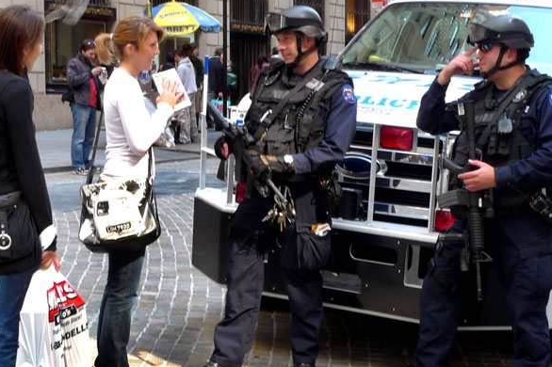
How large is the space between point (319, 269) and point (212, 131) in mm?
19424

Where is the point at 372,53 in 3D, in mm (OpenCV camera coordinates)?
(661, -893, 6689)

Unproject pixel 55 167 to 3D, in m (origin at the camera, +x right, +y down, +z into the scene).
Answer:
(-3.33, -0.23, 14.84)

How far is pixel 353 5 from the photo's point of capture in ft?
112

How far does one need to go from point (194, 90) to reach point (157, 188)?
6.76 meters

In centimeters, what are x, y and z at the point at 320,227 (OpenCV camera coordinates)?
(23, 22, 499)

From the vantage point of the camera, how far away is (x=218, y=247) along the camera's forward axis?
18.5ft

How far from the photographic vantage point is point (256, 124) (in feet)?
16.6

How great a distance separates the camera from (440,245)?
15.8 feet

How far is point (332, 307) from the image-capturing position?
212 inches

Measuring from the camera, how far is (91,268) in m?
8.05

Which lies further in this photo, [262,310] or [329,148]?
[262,310]

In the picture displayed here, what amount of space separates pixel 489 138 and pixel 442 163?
0.36 m

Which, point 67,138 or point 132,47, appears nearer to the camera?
point 132,47

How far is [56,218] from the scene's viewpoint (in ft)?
33.7

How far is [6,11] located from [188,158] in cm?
1350

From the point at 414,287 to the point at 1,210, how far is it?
2.25 meters

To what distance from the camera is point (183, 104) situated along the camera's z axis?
4765mm

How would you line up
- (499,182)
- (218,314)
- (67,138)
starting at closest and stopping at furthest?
(499,182)
(218,314)
(67,138)

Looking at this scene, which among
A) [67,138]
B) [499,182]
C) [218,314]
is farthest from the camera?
[67,138]

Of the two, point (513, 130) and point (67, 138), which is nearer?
point (513, 130)

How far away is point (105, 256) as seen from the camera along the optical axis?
340 inches

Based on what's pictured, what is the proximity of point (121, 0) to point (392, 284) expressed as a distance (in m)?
18.6
